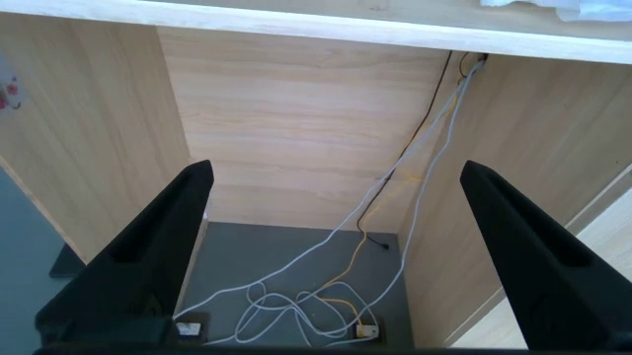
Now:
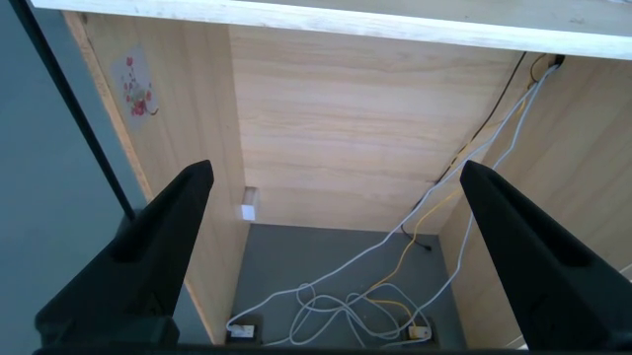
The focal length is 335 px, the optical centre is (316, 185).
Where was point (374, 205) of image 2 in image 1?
[328, 203]
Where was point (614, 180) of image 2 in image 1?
[519, 174]
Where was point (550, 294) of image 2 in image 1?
on the gripper
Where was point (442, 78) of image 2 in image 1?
[374, 74]
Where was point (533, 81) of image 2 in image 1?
[462, 76]
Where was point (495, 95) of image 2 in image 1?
[429, 91]
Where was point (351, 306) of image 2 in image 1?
[299, 304]
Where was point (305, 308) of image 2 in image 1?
[254, 306]
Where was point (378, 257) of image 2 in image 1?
[333, 256]
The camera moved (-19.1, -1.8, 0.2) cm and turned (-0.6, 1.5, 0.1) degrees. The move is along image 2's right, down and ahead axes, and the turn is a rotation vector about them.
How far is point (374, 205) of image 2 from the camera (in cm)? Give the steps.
Match in image 1: (328, 203)
Lens distortion: small
With the camera's turn undone = (328, 203) rotated by (0.6, -1.5, -0.1) degrees = (319, 199)
Shift in x = 319 - 374 = -55 px
Pixels from centre = 319 - 316 = 3 px
Depth = (focal length * move right - pixels from centre * move ahead) / shift = (335 * (-19.1) - 3 * 0.2) / (-55) = (-6398.5 - 0.6) / (-55) = -6399.1 / (-55) = 116.3 cm
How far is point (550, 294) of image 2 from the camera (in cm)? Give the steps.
Match in image 1: it moves with the camera, so can't triangulate
Estimated depth ~ 8.3 cm
